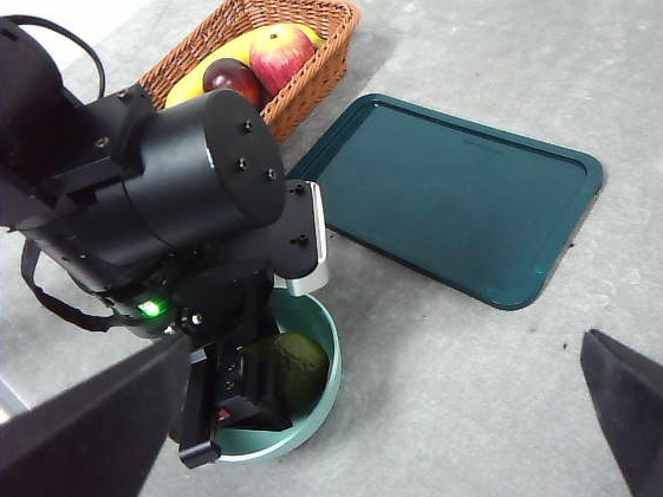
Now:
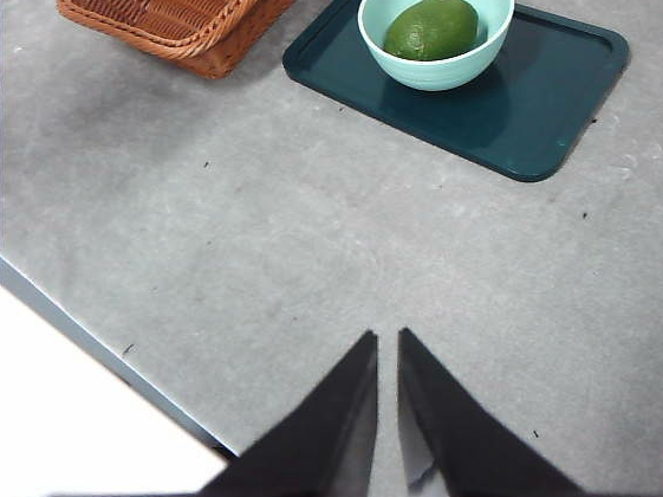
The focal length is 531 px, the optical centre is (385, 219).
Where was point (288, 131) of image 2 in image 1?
hidden
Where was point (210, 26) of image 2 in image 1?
hidden
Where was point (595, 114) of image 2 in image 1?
[572, 238]
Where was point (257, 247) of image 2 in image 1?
hidden
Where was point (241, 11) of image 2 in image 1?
hidden
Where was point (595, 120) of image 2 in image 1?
[572, 244]
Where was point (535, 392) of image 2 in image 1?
out of view
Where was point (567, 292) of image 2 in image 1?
[549, 431]
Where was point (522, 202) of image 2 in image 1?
[503, 332]
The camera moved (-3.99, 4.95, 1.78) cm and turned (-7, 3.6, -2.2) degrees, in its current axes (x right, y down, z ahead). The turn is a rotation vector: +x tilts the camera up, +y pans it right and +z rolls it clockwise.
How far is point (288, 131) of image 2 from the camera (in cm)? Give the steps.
In image 1: hidden, so can't triangulate
Depth ≈ 44.9 cm
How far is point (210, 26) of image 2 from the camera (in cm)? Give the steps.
In image 1: hidden, so can't triangulate
Depth ≈ 43.3 cm
